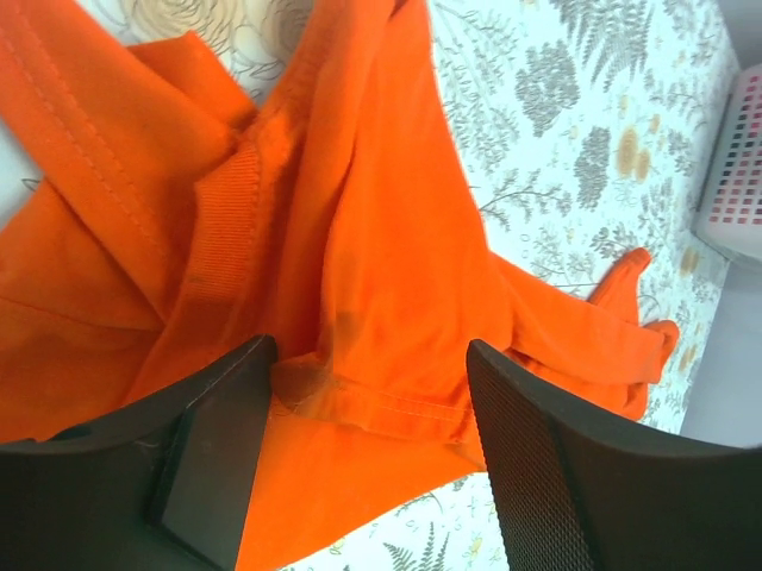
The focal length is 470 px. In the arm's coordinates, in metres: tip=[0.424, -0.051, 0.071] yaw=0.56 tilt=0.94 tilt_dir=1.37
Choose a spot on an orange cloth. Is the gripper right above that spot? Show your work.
Orange cloth: at (197, 220)
Spot straight below the gripper: (339, 335)
Error right in the picture ≈ -0.041 m
Error up in the picture ≈ 0.041 m
Picture right, in the arm's axes = (cos(yaw), sin(yaw)) = (cos(0.56), sin(0.56)) = (0.847, 0.531)
Picture up, in the arm's axes = (-sin(yaw), cos(yaw)) = (-0.531, 0.847)
Move = error right × picture right + error up × picture up = -0.041 × (0.847, 0.531) + 0.041 × (-0.531, 0.847) = (-0.056, 0.013) m
Target = tip + move = (0.424, -0.051) + (-0.056, 0.013) = (0.368, -0.038) m
Distance to move = √((-0.056)² + 0.013²) = 0.057 m
Lined up (within 0.02 m)? 0.057 ≥ 0.02, so no
